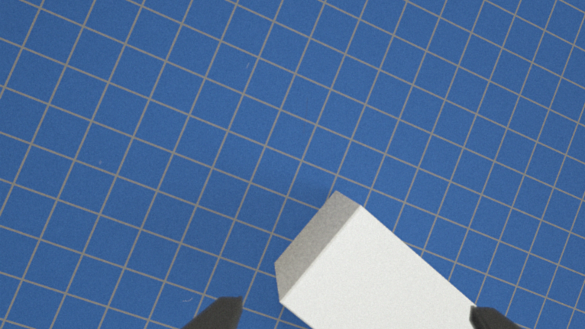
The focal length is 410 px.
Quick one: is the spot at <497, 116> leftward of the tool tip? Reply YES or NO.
NO.
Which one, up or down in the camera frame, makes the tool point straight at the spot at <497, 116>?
Up.
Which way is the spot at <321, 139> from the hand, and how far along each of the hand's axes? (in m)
Left: 0.010 metres, up: 0.021 metres, forward: 0.122 metres.
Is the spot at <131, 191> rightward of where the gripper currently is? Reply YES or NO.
NO.
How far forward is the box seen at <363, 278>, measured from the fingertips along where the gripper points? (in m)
0.059 metres.
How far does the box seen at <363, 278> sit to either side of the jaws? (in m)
Right: 0.008 metres.
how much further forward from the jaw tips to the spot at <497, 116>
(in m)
0.142 metres.
